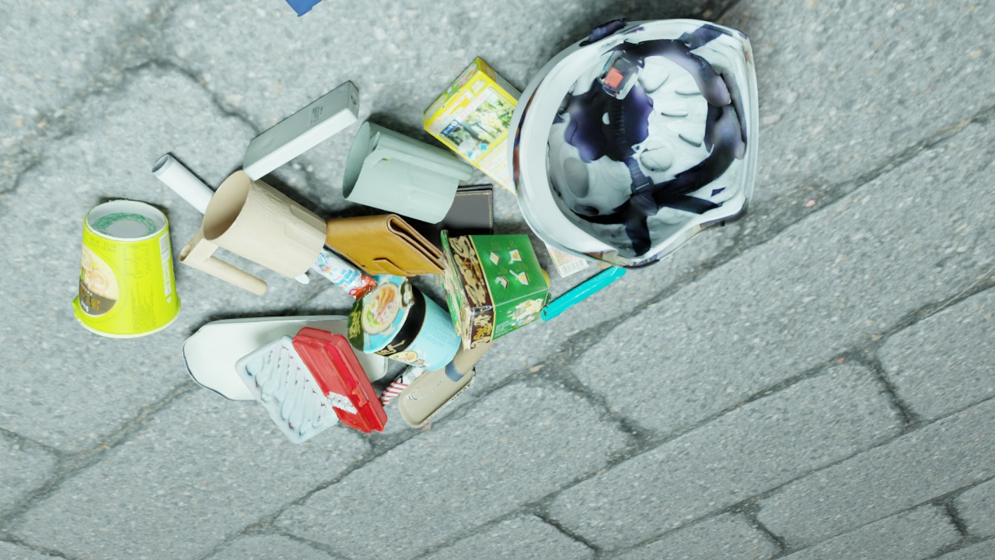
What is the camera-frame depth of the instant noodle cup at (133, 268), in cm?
79.0
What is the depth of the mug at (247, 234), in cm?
77.9
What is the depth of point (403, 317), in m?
0.855
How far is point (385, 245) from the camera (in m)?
0.802
